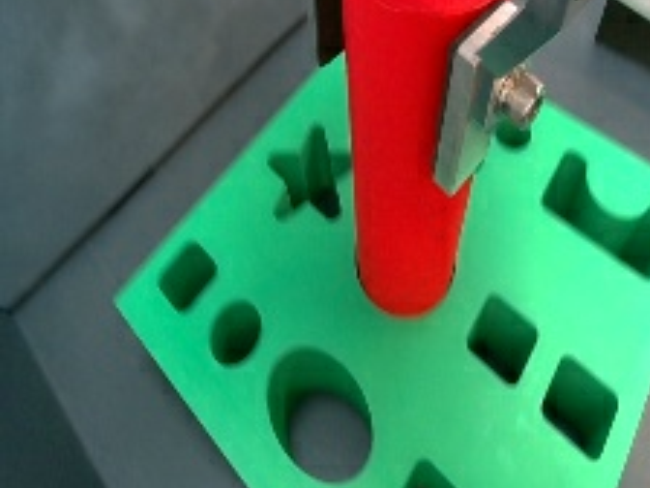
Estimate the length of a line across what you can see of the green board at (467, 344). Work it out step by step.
Actual span ≈ 24.7 cm
Opposite edges: (164, 243), (643, 403)
Apparent span = sqrt((643 - 164)^2 + (403 - 243)^2) = 505 px
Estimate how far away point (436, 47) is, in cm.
13.2
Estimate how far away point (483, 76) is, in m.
0.122
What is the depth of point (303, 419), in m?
0.255
